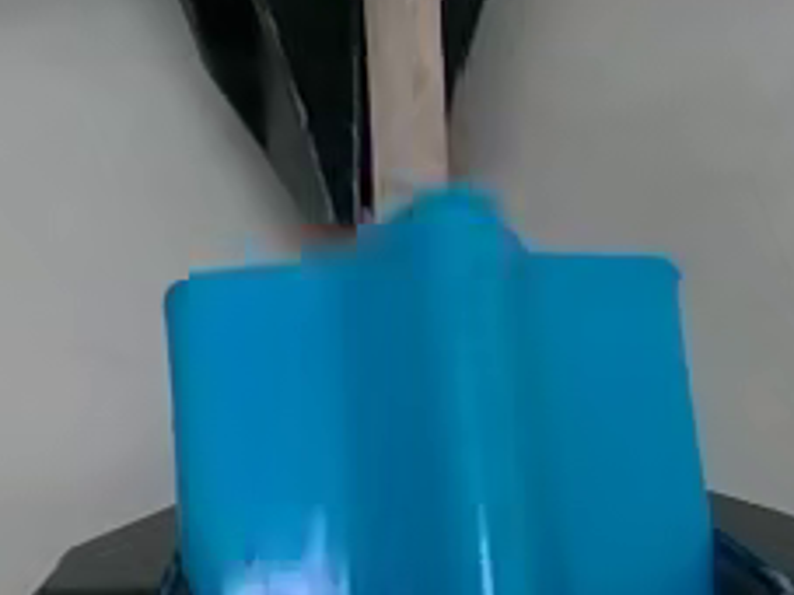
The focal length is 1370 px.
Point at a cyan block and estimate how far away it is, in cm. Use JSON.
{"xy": [445, 519], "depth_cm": 7.3}
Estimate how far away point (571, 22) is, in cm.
12.5
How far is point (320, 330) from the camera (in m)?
0.08
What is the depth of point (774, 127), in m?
0.12
